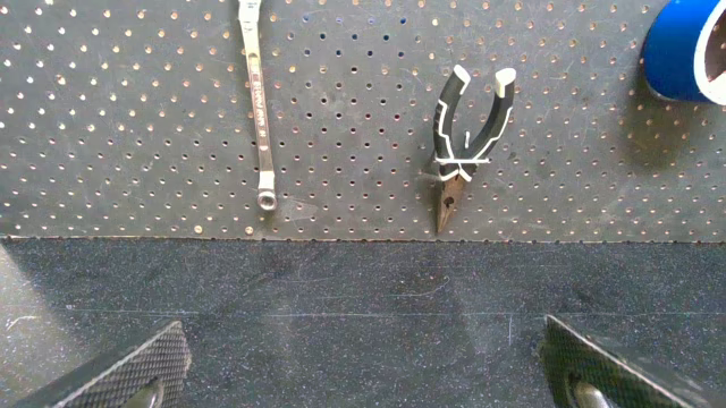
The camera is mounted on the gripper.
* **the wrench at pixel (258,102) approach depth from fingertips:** 23.8 centimeters
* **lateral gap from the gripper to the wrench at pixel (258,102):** 9.7 centimeters to the left
